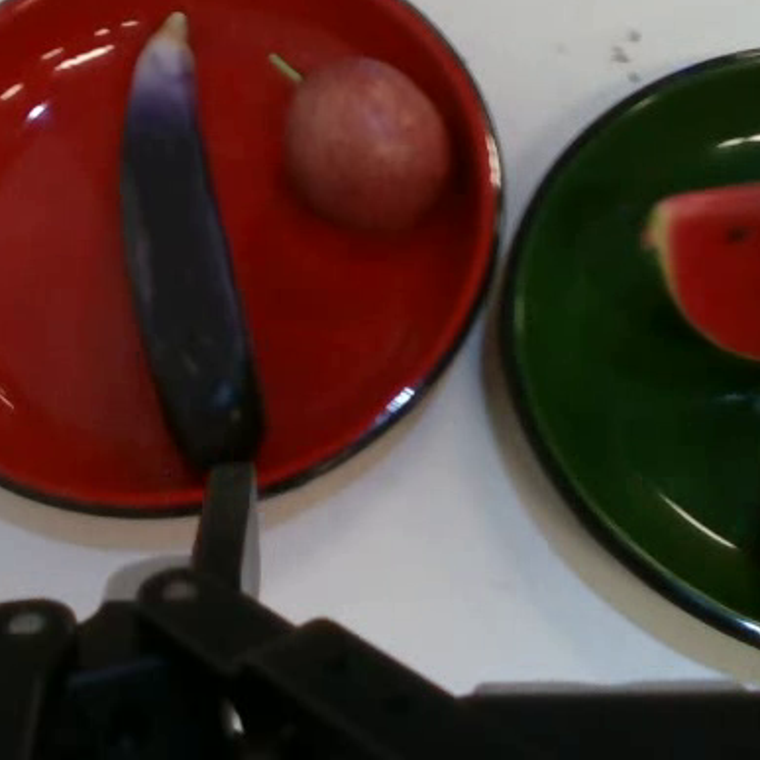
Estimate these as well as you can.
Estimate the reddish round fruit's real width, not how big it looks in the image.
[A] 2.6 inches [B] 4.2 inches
A
